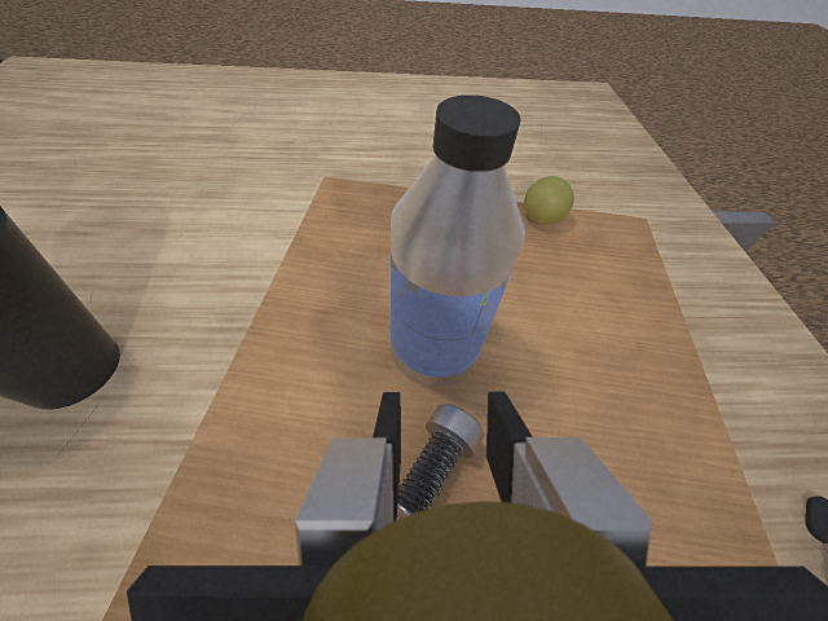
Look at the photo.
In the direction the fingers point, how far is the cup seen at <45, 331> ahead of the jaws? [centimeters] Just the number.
5.0
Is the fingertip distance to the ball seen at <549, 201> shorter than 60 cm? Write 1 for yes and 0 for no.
1
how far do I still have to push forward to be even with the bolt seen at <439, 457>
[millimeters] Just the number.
47
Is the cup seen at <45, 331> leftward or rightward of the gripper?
left
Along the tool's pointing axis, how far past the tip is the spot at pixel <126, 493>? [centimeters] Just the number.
4.6
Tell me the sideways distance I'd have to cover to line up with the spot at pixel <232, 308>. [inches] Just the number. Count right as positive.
-5.8
